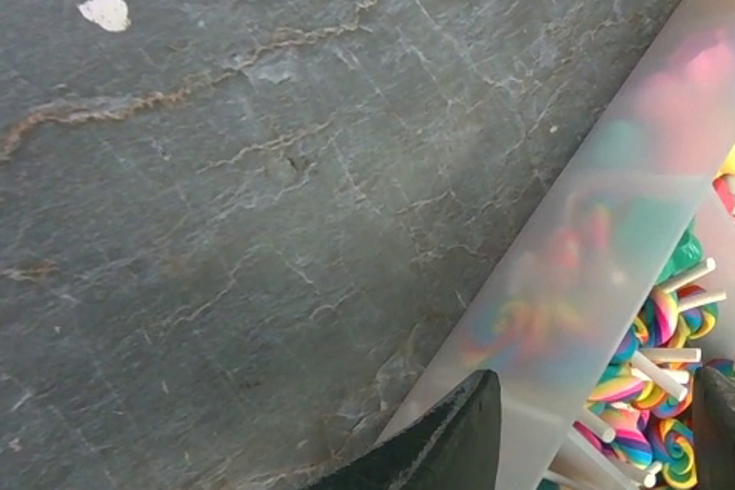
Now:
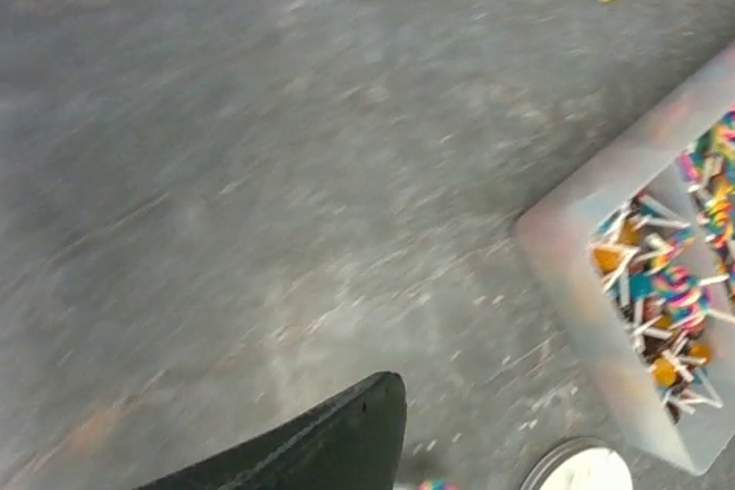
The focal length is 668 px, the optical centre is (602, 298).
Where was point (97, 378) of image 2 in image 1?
out of view
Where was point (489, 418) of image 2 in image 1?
out of view
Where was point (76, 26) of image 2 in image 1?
out of view
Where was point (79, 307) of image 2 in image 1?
out of view
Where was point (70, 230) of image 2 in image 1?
out of view
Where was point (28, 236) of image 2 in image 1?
out of view
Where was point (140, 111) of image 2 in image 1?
out of view
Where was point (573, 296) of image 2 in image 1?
out of view
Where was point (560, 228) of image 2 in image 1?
out of view
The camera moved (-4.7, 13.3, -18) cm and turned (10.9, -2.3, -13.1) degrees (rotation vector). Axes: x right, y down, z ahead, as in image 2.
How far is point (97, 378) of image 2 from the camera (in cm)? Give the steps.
Match in image 1: out of view, so can't triangulate
Depth by eye: about 22.6 cm
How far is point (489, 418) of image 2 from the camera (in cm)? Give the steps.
Match in image 1: out of view, so can't triangulate
Depth by eye: about 34.2 cm
